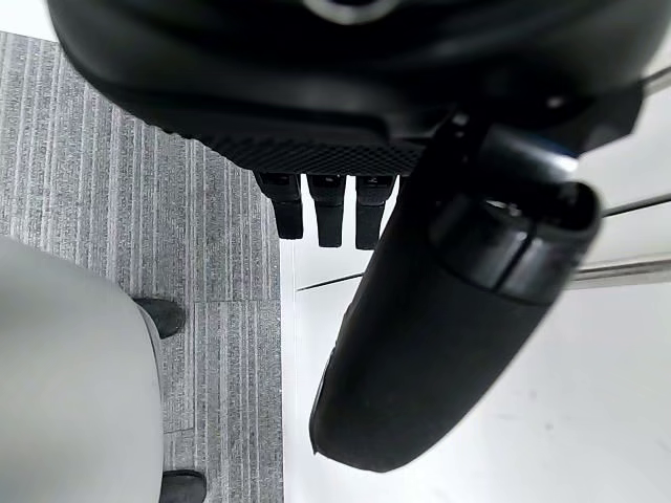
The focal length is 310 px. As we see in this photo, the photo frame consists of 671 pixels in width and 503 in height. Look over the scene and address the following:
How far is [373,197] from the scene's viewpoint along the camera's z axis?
4.78 inches

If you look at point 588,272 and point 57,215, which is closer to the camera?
point 588,272

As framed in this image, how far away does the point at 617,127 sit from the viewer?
0.205 feet

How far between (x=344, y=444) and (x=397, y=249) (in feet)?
0.155

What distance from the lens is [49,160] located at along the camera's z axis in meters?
0.488

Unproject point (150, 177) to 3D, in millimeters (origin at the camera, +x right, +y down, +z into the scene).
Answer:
(-352, -157, 548)

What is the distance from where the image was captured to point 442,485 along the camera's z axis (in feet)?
0.715

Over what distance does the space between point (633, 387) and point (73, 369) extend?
22.0 centimetres

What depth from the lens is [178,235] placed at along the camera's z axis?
55.6 centimetres

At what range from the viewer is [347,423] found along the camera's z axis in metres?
0.062

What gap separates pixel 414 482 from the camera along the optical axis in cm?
24.7

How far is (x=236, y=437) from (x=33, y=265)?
52.5 centimetres

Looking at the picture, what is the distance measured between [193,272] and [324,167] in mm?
554

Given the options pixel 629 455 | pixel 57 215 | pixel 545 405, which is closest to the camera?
pixel 629 455

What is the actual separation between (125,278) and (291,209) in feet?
1.673

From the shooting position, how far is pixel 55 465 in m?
0.138

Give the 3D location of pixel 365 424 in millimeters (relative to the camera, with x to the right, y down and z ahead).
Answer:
(3, 31, 61)

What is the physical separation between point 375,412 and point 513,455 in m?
0.158

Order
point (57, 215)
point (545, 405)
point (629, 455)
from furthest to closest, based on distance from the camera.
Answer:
1. point (57, 215)
2. point (545, 405)
3. point (629, 455)

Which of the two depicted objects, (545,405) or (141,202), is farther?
(141,202)

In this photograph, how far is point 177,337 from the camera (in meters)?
0.533

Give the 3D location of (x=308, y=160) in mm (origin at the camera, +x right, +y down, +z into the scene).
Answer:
(-10, -26, 76)
